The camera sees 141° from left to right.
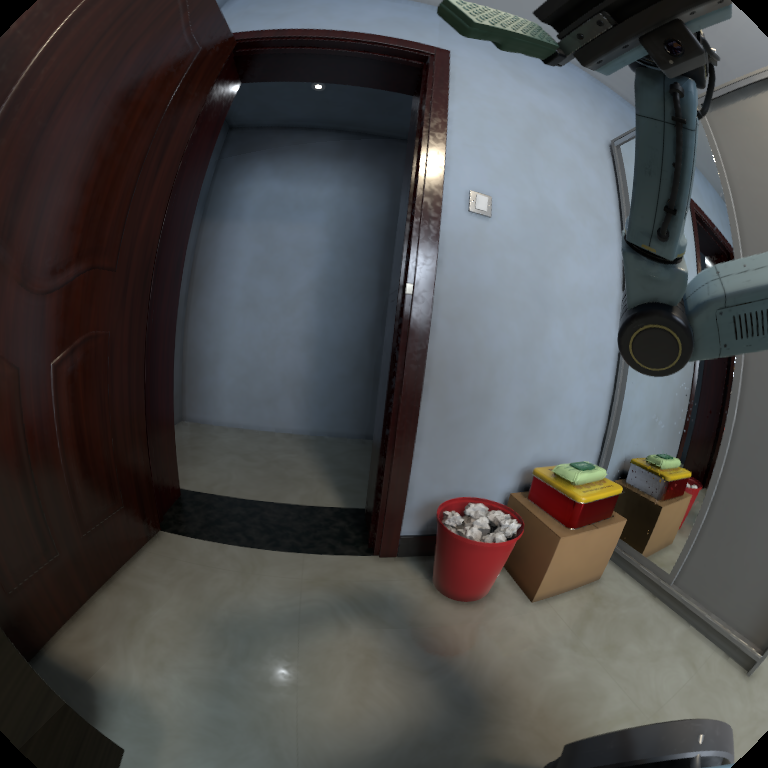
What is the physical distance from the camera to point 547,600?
783 mm

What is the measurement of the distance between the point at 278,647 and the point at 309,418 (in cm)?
186.3

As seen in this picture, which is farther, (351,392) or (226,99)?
(351,392)

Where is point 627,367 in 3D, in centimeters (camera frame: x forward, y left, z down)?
(104.7, -103.9, -7.0)

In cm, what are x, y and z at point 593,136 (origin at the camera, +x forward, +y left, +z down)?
(93.8, -103.2, -122.0)

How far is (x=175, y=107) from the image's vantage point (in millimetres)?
560

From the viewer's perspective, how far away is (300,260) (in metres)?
2.17

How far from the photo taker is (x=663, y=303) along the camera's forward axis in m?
0.22

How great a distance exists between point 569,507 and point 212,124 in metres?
2.00

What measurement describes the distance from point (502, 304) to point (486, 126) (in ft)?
2.40

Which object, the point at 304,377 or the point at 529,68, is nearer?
the point at 529,68

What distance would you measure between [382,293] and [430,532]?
1.77 metres

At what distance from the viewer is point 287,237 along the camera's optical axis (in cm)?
212.3

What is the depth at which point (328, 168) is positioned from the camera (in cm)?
207.8

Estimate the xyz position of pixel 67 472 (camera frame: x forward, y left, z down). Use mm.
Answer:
(472, 799, 223)

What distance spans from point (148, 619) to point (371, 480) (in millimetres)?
968

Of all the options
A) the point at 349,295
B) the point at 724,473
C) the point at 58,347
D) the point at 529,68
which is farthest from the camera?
the point at 349,295

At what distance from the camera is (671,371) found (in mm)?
243

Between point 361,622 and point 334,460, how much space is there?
4.173 feet

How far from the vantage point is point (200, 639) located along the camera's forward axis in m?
0.51

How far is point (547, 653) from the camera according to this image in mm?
556

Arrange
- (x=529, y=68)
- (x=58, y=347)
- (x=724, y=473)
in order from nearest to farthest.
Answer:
(x=58, y=347)
(x=724, y=473)
(x=529, y=68)

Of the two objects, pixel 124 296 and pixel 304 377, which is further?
pixel 304 377
